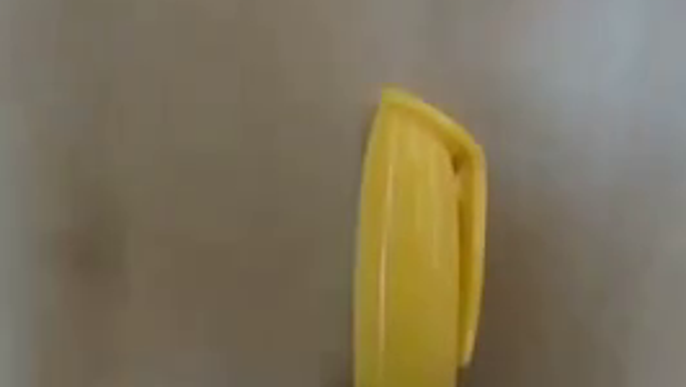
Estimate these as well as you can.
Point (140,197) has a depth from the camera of 105 mm.
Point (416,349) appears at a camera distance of 98 mm.
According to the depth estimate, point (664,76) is 102 mm from the camera.
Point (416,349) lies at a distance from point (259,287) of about 22 mm.
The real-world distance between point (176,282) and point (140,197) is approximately 12 mm.
